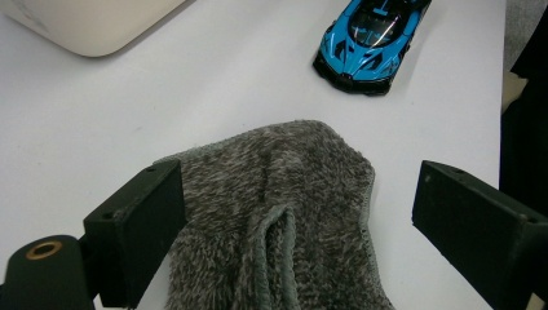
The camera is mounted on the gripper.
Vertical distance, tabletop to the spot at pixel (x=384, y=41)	2 cm
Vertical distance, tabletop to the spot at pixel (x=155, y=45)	0 cm
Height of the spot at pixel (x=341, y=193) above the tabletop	2 cm
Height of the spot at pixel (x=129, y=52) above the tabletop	0 cm
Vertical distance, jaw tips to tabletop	7 cm
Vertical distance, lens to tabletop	18 cm
